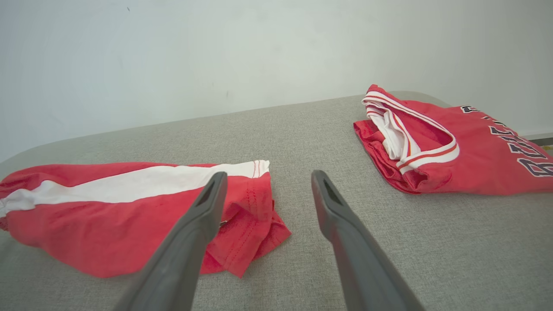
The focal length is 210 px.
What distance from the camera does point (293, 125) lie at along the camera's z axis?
1.192 feet

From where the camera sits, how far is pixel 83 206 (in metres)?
0.189

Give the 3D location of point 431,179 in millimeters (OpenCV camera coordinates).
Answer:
(137, 6, 182)

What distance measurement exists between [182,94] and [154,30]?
0.166m

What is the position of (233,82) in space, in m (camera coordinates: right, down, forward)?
(-0.124, -0.258, 0.601)

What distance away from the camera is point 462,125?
252mm

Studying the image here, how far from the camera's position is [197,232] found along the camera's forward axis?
7.5cm

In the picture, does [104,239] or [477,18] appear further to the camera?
[477,18]

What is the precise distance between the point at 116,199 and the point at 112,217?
23 mm

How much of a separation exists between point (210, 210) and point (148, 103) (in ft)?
2.260

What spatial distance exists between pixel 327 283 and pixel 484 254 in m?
0.135

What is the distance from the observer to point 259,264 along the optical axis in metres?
0.184

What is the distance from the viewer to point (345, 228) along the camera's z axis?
7.6 cm

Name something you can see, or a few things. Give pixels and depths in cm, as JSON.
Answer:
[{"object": "folded jersey", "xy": [467, 155], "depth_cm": 21.2}]

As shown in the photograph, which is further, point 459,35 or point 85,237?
point 459,35

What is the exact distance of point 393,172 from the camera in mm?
220

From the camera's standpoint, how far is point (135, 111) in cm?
64.1

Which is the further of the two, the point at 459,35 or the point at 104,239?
the point at 459,35
